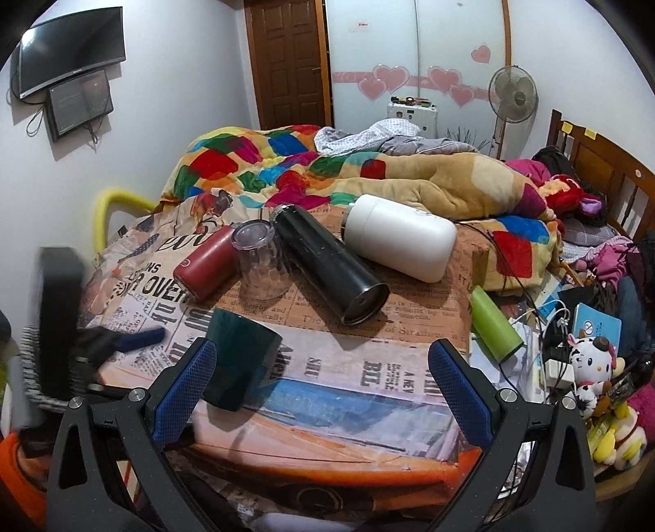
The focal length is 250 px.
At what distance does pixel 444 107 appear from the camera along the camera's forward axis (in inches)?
60.95

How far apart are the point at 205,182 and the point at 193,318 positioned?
1.790ft

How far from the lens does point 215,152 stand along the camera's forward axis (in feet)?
2.562

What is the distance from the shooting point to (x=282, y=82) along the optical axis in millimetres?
2174

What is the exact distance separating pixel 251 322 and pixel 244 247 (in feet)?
0.322

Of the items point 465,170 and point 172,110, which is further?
point 172,110

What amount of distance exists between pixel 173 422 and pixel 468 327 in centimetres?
31.8

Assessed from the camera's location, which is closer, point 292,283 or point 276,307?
point 276,307

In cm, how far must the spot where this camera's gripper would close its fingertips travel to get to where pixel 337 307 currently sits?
13.1

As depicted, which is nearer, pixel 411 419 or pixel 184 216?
pixel 411 419

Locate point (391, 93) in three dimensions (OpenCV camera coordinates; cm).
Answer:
(58.2, -142.3, 160.6)

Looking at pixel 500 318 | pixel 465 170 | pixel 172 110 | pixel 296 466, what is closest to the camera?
pixel 296 466

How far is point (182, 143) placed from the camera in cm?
156.0

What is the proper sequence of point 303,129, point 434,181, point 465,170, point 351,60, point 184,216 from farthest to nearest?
point 351,60 → point 303,129 → point 184,216 → point 434,181 → point 465,170

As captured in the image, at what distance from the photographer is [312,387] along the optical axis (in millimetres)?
238

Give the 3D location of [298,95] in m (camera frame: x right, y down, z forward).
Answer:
(-0.224, -1.892, 2.254)

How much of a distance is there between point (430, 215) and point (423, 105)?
1704 millimetres

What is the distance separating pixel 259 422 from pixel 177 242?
0.386m

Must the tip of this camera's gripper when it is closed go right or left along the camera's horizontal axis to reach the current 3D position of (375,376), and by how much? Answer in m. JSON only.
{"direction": "right", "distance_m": 0.056}

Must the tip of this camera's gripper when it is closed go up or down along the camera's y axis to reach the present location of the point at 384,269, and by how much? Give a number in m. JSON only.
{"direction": "up", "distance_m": 0.039}

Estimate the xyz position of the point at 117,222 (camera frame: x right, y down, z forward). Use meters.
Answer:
(-1.187, -0.287, 1.117)

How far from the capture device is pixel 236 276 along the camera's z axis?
0.358 metres

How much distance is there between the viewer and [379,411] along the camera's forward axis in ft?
0.698

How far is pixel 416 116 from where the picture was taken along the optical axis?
1422 mm

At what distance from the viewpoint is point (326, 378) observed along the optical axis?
244 mm

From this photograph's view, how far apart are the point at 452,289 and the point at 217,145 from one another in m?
0.901

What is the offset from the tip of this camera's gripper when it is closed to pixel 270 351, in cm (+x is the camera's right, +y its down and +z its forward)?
(-4.7, 4.0, 9.8)
